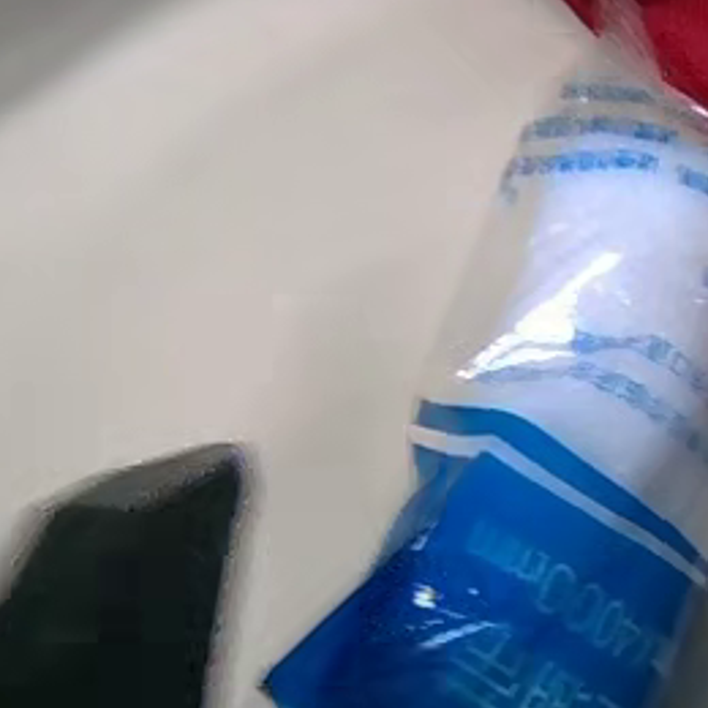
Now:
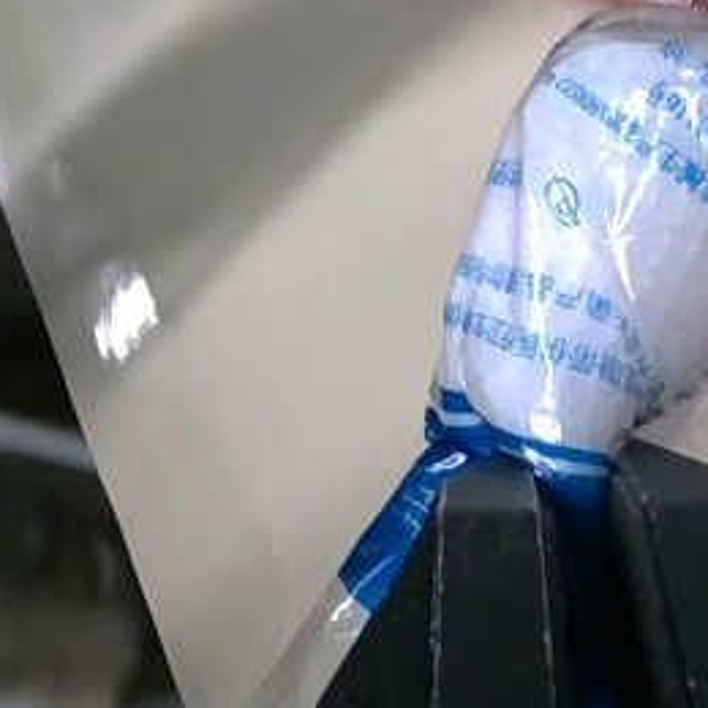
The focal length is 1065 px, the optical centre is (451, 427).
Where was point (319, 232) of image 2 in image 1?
[26, 189]
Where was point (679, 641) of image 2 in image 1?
on the gripper
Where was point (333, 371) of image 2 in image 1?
[7, 394]
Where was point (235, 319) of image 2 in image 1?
out of view
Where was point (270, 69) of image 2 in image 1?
out of view
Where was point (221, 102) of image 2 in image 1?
out of view
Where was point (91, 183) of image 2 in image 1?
out of view
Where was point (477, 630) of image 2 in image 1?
on the gripper
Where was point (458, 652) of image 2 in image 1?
on the gripper
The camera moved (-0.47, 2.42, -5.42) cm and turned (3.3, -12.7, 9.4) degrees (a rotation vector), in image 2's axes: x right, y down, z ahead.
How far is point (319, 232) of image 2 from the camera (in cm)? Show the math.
Match in image 1: (26, 189)
Lens distortion: small
Corrected for the turn = (26, 189) rotated by (-3.3, 12.7, -9.4) degrees = (258, 314)
Shift in y = 314 - 232 = 82 px
Pixels from centre = 314 - 427 = -113 px
Depth = (focal length * move down - pixels from centre * move ahead) / shift = (1065 * 2.42 - (-113) * (-5.42)) / 82 = (2577.3 - 612.46) / 82 = 1964.84 / 82 = 24.0 cm
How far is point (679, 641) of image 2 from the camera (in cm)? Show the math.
Match in image 1: it moves with the camera, so can't triangulate
Estimated depth ~ 6.6 cm
